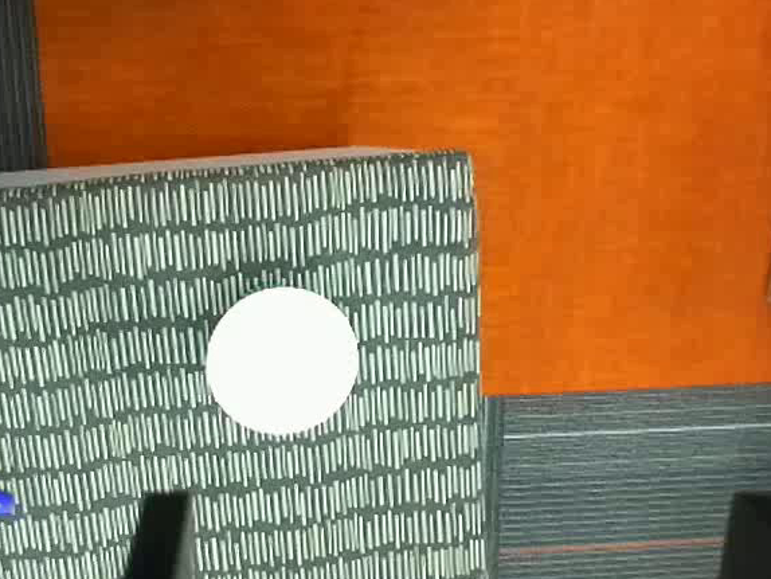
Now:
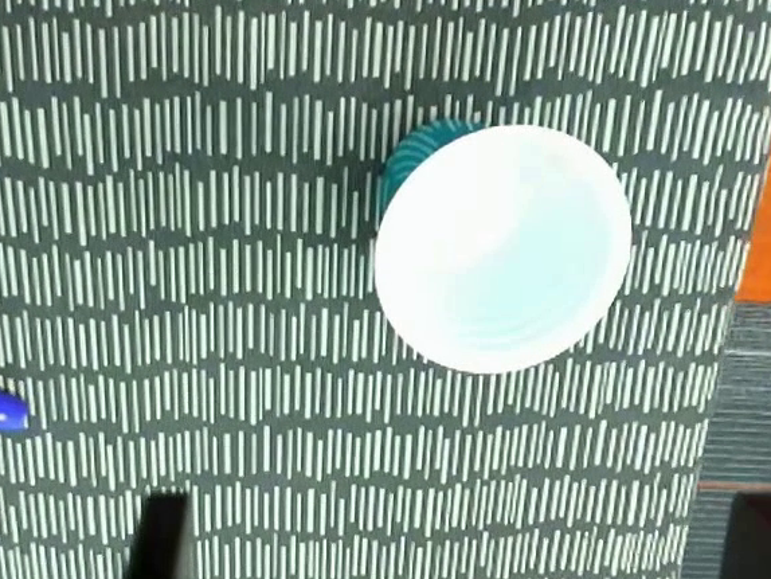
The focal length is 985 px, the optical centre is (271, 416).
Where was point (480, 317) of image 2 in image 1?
[279, 400]
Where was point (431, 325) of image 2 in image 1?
[251, 408]
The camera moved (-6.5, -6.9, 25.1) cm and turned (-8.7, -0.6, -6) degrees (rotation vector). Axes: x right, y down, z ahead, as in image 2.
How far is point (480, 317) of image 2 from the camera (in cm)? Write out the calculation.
Same point in image 1: (279, 400)
Lens distortion: small
With the camera's turn undone = (279, 400) rotated by (8.7, 0.6, 6) degrees = (299, 251)
Parallax in x = 299 - 480 = -181 px
Pixels from centre = 299 - 271 = 28 px
Depth = (focal length * move right - pixels from centre * move ahead) / parallax = (985 * (-6.5) - 28 * 25.1) / (-181) = (-6402.5 - 702.8) / (-181) = -7105.3 / (-181) = 39.3 cm
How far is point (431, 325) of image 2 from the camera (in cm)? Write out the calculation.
Same point in image 1: (251, 408)
Lens distortion: small
With the camera's turn undone = (251, 408) rotated by (8.7, 0.6, 6) degrees = (270, 256)
Parallax in x = 270 - 431 = -161 px
Pixels from centre = 270 - 271 = -1 px
Depth = (focal length * move right - pixels from centre * move ahead) / parallax = (985 * (-6.5) - (-1) * 25.1) / (-161) = (-6402.5 - (-25.1)) / (-161) = -6377.4 / (-161) = 39.6 cm
